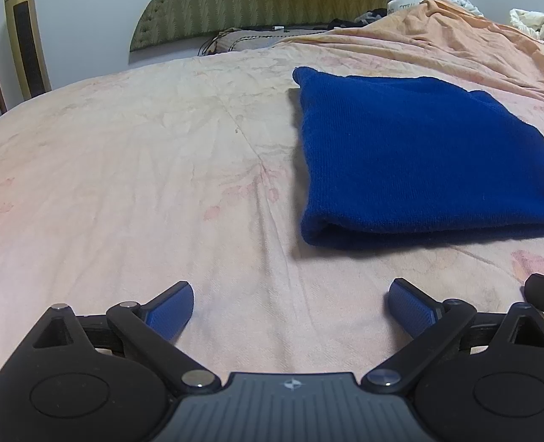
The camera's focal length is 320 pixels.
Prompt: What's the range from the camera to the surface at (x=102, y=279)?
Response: 17.0 cm

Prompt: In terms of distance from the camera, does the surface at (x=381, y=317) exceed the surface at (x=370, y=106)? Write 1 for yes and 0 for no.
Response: 0

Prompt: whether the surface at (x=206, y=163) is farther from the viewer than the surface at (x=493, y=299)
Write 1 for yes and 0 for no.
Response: 1

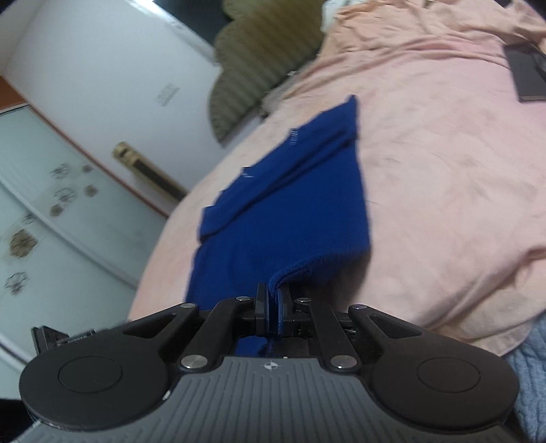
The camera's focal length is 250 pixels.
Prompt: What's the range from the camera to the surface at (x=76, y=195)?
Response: 134.1 cm

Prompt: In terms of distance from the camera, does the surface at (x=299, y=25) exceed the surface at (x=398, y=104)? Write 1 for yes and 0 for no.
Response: 1

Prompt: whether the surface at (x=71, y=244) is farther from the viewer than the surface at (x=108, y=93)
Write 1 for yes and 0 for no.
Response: 0

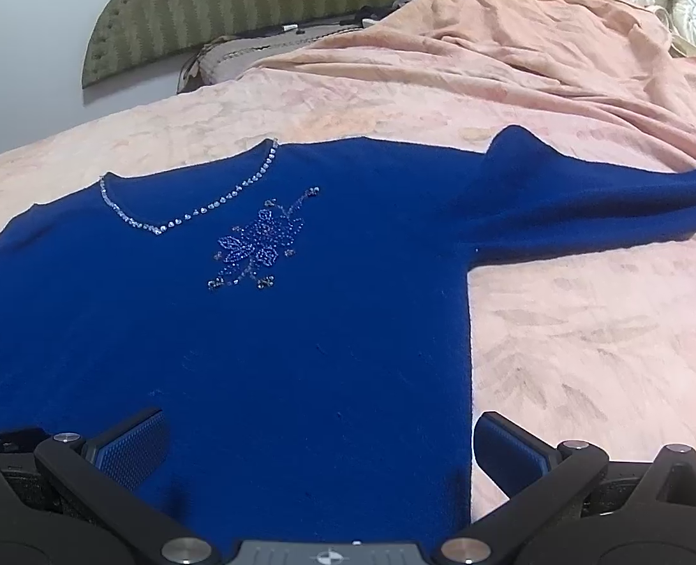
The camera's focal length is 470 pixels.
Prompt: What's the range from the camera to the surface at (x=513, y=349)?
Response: 22.5 cm

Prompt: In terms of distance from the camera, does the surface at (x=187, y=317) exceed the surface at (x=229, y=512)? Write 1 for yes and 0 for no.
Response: 1

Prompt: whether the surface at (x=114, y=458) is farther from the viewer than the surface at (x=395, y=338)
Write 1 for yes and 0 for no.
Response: 0

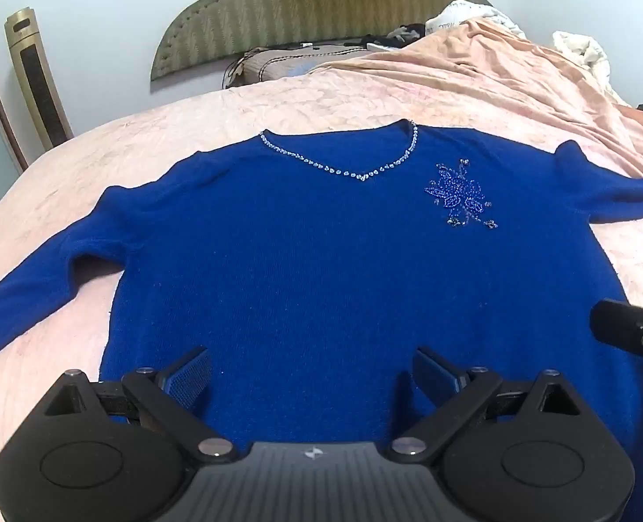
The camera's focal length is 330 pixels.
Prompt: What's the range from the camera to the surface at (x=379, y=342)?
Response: 18.9 cm

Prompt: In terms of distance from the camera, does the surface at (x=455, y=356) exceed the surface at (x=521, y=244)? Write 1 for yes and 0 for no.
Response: 0

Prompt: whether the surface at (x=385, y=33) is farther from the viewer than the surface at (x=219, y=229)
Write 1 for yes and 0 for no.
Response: 1

